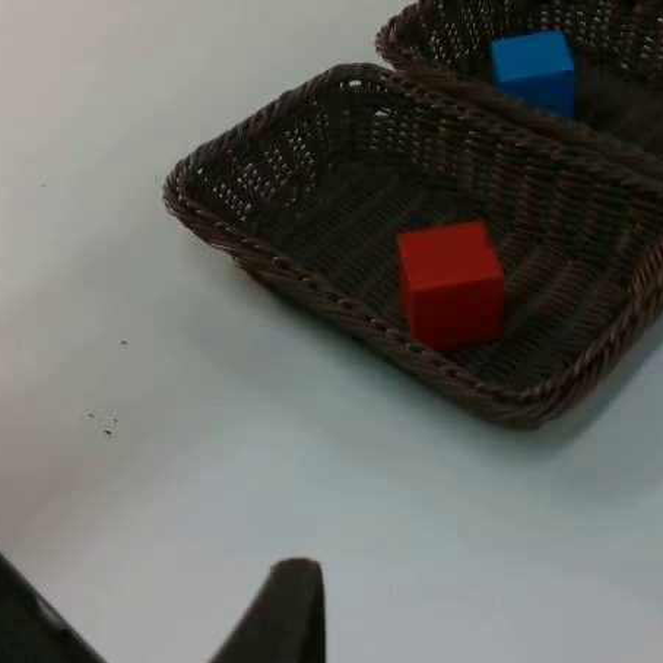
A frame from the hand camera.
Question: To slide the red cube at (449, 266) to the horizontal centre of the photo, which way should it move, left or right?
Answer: Left.

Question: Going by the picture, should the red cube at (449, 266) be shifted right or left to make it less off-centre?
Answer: Left.

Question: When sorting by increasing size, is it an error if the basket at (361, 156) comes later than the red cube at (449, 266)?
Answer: No.

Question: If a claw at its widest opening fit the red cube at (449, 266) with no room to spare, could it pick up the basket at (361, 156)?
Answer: No.

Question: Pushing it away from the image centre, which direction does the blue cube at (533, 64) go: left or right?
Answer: Right.

